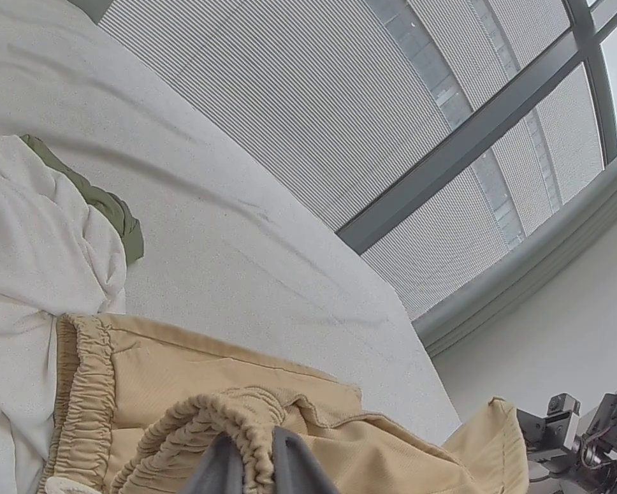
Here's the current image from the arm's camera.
### Does the camera see point (115, 374) from a shorter distance than point (145, 127)?
[A] No
[B] Yes
[B]

### whats closer to the camera point (59, 485) or point (461, 44)
[A] point (59, 485)
[B] point (461, 44)
[A]

### Which is nearer in depth, point (61, 419) or point (163, 40)?
[A] point (163, 40)
[B] point (61, 419)
[B]

### Tell me the distance from the viewpoint to point (322, 484).
[A] 18.3 cm
[B] 10.6 cm
[C] 31.7 cm
[D] 6.1 cm
[D]

### Quick check: how far is point (461, 44) from point (145, 127)?
[A] 82.0 cm
[B] 51.1 cm
[C] 131.6 cm
[C]

